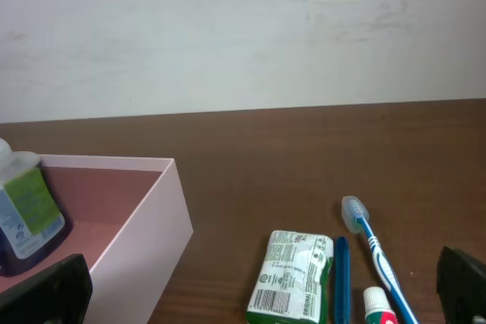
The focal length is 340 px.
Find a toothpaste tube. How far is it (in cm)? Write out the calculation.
Location: (381, 316)
Endpoints: (365, 318), (391, 309)
Size in the image = √((391 − 365)² + (318 − 309)²) = 28 px
True size ≈ 1.9 cm
Depth = focal length × true size / size in the image = 340 × 1.9 / 28 = 23.1 cm
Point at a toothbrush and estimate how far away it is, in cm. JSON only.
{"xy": [355, 212], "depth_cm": 32.5}
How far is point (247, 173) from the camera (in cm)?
44.8
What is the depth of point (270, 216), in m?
0.368
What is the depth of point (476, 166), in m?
0.407
